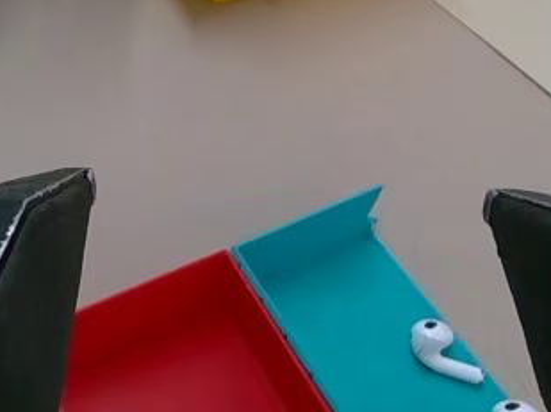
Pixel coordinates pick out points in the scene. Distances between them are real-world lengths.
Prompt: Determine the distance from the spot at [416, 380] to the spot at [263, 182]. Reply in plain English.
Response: A string stretched from the spot at [416, 380] to the spot at [263, 182] would measure 106 mm.

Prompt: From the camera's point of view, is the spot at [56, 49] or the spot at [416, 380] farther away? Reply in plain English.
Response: Of the spot at [416, 380] and the spot at [56, 49], the more remote from the camera is the spot at [56, 49].

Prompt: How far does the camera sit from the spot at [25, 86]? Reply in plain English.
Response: From where the picture was taken, the spot at [25, 86] is about 340 mm away.

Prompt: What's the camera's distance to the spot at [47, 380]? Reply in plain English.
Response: From where the picture was taken, the spot at [47, 380] is about 78 mm away.

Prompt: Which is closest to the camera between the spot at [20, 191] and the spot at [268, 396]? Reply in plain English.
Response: Of the spot at [20, 191] and the spot at [268, 396], the camera is closer to the spot at [20, 191].

